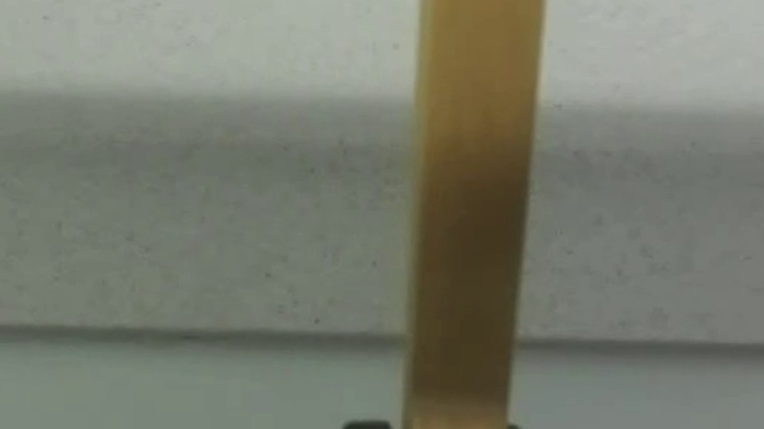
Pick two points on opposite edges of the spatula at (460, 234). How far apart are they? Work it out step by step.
Actual span: about 1.3 cm
Endpoints: (414, 232), (523, 237)
Span in pixels = sqrt((523 - 414)^2 + (237 - 232)^2) = 109 px
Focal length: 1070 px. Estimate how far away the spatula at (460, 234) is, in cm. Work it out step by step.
Depth = focal length * actual span / span in pixels = 1070 * 1.3 / 109 = 12.8 cm
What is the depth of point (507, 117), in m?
0.124
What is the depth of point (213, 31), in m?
0.429
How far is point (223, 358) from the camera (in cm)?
51.6
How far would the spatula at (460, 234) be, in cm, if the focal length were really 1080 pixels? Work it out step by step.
Depth = focal length * actual span / span in pixels = 1080 * 1.3 / 109 = 12.9 cm
